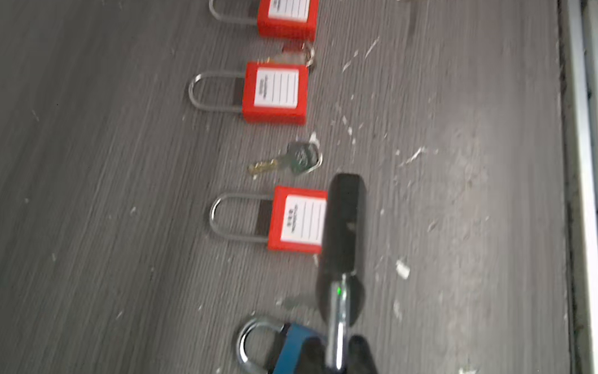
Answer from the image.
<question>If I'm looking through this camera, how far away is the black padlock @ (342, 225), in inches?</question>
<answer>3.7</answer>
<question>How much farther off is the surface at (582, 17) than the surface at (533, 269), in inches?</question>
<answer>1.8</answer>
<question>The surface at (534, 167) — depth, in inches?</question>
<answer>10.8</answer>
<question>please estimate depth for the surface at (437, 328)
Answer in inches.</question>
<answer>10.0</answer>
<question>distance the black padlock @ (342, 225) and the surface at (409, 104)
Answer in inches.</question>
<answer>8.6</answer>
